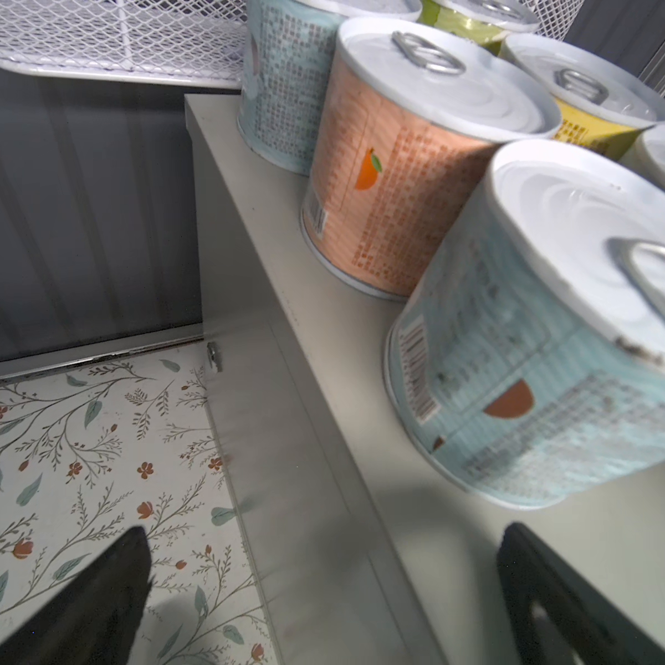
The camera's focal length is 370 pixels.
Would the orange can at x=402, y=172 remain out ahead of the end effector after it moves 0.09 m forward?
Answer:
No.
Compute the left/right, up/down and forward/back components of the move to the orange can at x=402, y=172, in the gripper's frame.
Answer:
You'd move 0.024 m right, 0.078 m up and 0.056 m forward.
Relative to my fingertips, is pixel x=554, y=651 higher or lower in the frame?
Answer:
In the frame, pixel x=554, y=651 appears lower than the fingertips.
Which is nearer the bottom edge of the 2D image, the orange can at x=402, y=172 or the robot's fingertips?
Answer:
The robot's fingertips are nearer the bottom of the 2D image than the orange can at x=402, y=172.
